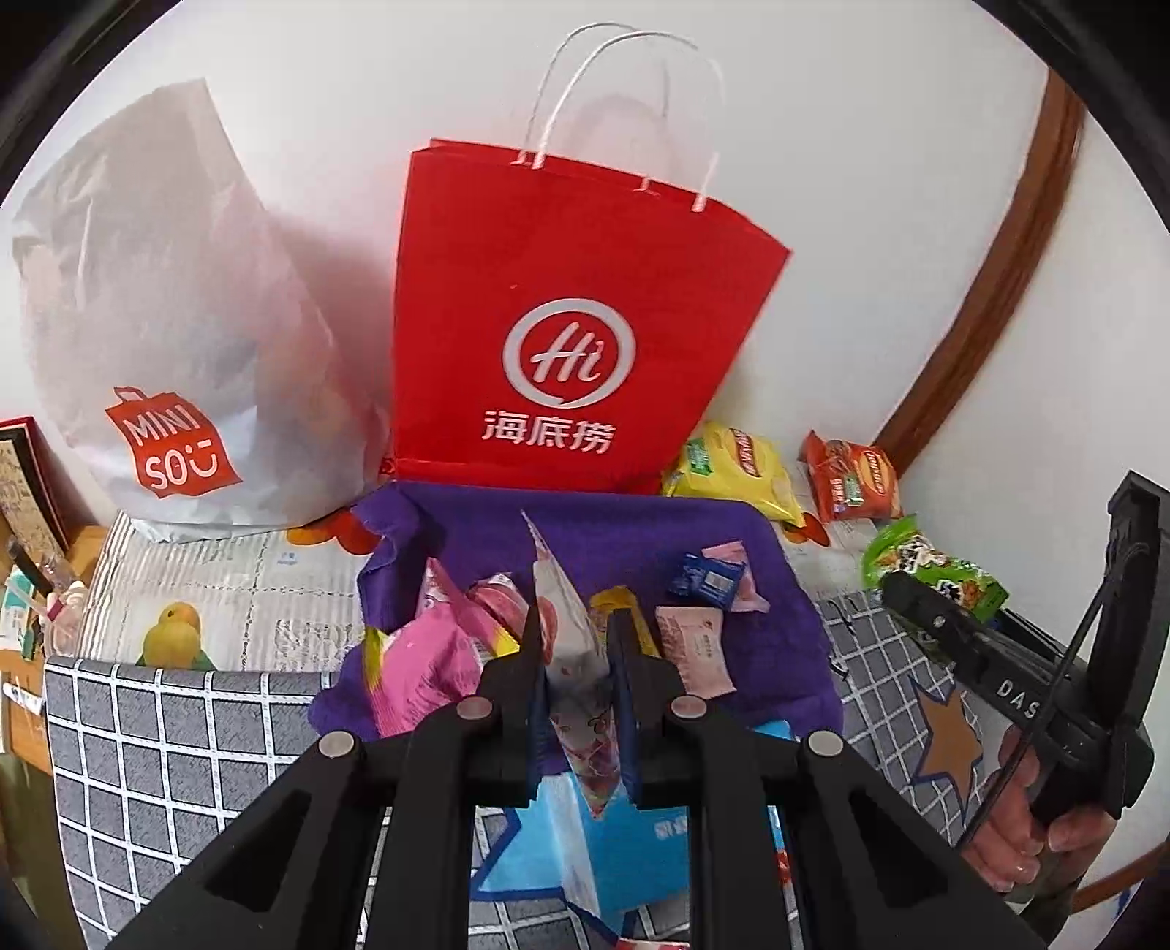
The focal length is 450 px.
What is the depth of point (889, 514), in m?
0.545
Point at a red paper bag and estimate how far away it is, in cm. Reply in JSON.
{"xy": [571, 329], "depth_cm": 26.3}
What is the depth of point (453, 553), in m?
0.336
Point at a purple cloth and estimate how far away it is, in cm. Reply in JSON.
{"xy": [586, 534], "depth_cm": 37.8}
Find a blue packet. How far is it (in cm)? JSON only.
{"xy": [706, 578], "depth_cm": 35.5}
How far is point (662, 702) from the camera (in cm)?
7.5
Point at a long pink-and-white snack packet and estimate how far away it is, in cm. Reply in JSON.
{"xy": [571, 658], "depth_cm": 9.7}
